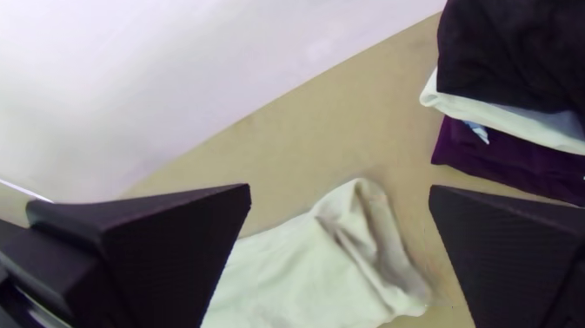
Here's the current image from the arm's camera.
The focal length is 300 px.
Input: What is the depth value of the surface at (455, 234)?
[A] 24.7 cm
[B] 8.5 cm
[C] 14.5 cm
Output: [B] 8.5 cm
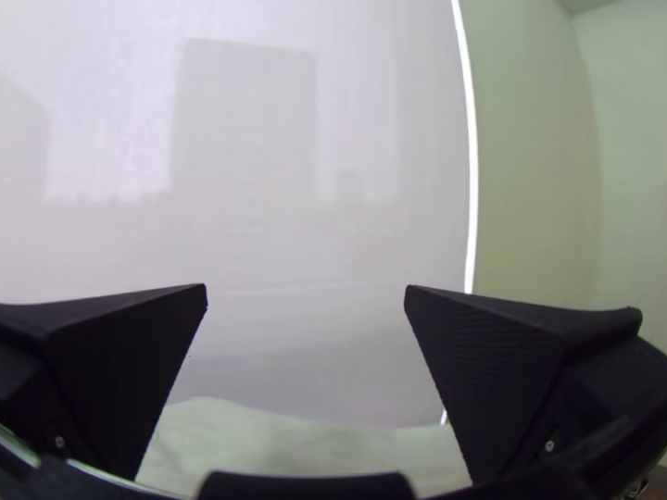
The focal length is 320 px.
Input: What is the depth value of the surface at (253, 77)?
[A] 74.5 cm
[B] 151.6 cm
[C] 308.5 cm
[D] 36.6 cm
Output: [D] 36.6 cm
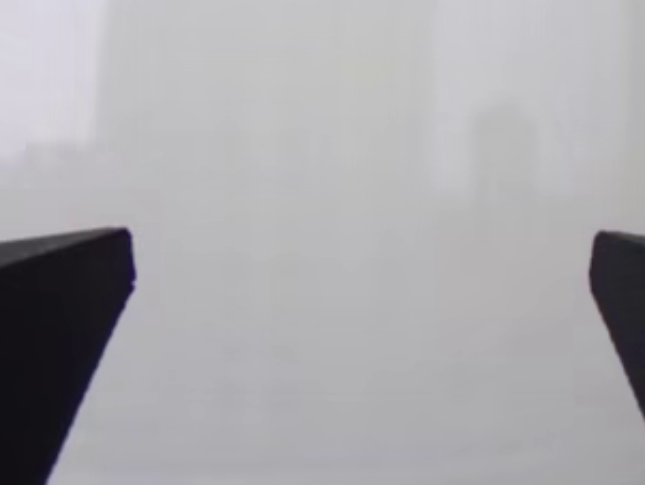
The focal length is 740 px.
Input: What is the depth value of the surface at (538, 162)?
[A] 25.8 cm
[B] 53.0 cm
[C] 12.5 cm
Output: [B] 53.0 cm
